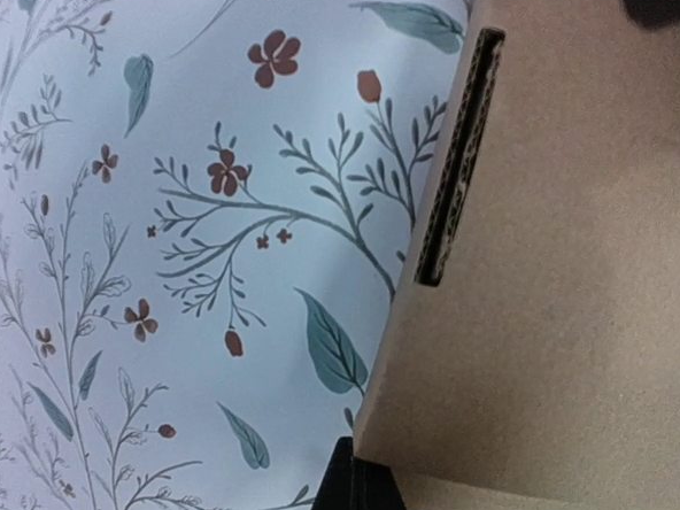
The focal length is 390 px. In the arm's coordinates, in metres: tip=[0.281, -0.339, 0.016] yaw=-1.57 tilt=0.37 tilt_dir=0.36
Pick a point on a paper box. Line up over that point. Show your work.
Paper box: pixel (548, 396)
Going straight down, the gripper lands at: (366, 426)
Error right in the image ≈ 0.041 m
Error up in the image ≈ 0.025 m
Image right, in the arm's axes = (cos(yaw), sin(yaw)) = (cos(-1.57), sin(-1.57)) = (0.001, -1.000)
Image up, in the arm's axes = (-sin(yaw), cos(yaw)) = (1.000, 0.001)
Move = error right * image right + error up * image up = 0.041 * (0.001, -1.000) + 0.025 * (1.000, 0.001) = (0.025, -0.041) m
New position = tip + move = (0.281, -0.339) + (0.025, -0.041) = (0.306, -0.380) m
Distance to move = sqrt(0.025^2 + (-0.041)^2) = 0.048 m
Lined up already (within 0.02 m)? 0.048 >= 0.02, so no
